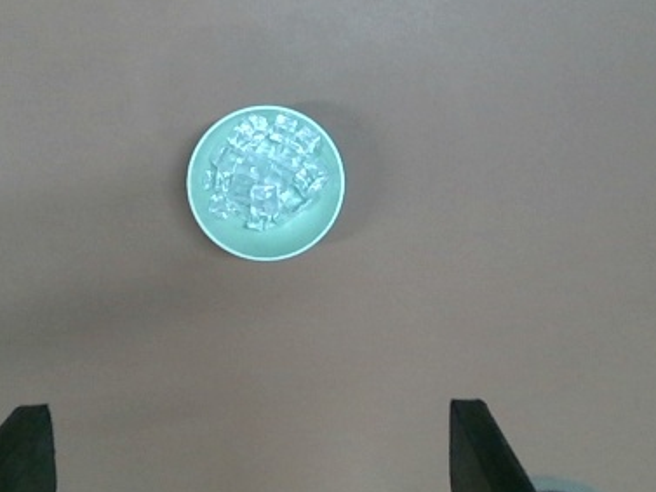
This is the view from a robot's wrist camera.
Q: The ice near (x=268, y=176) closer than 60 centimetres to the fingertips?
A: yep
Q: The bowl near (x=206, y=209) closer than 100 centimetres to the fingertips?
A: yep
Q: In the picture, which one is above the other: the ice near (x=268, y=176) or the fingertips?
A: the ice near (x=268, y=176)
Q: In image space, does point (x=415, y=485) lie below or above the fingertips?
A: below
